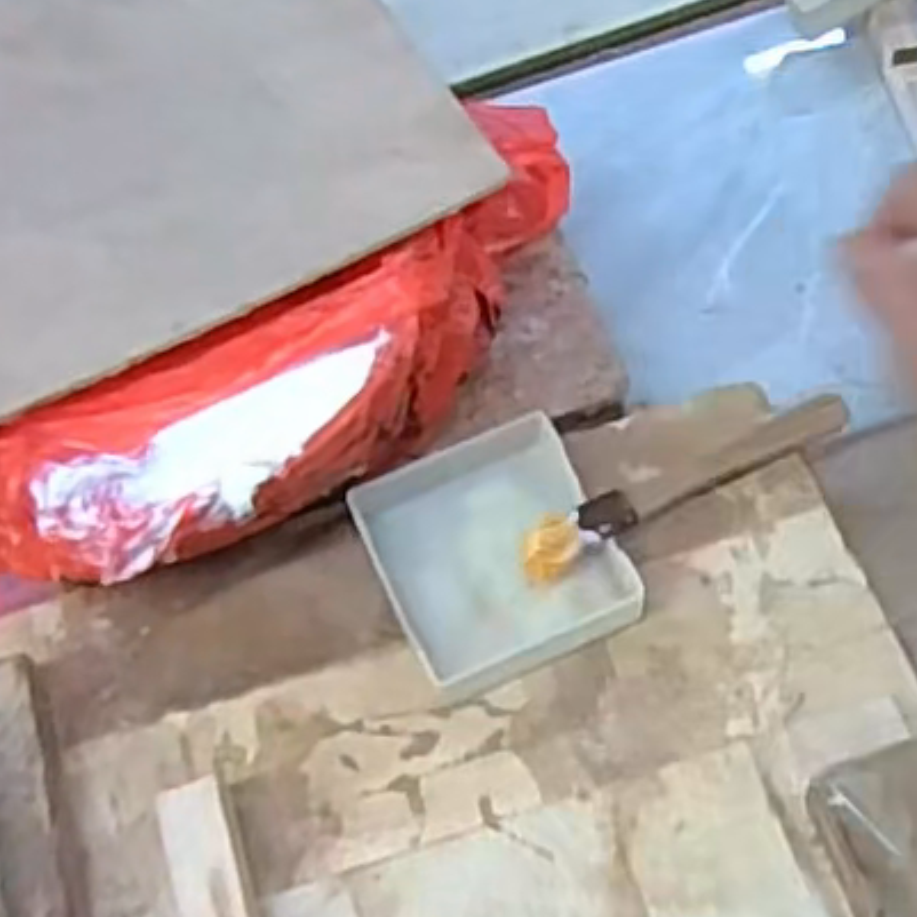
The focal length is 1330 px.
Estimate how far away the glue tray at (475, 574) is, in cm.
42.2
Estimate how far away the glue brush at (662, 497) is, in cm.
42.9
